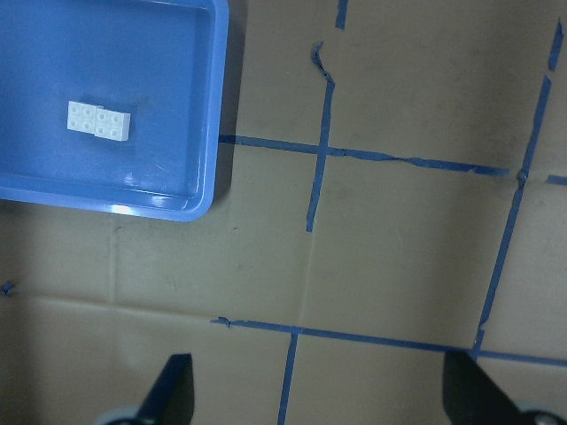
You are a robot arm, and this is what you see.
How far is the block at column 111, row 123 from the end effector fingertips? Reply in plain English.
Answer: Straight-line range from the fingertips to the block at column 111, row 123: 410 millimetres.
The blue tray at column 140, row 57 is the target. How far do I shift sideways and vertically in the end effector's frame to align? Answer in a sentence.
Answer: Aligning the claw with the blue tray at column 140, row 57 in the gripper's frame takes 179 millimetres left and 199 millimetres up.
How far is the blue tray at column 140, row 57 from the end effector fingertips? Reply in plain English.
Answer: Straight-line range from the fingertips to the blue tray at column 140, row 57: 430 millimetres.
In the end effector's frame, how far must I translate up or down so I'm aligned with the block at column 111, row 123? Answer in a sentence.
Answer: The up/down offset of the block at column 111, row 123 from the tool axis, in the gripper frame, is 125 millimetres up.
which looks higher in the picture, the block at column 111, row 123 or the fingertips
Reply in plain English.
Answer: The block at column 111, row 123 is higher in the picture.
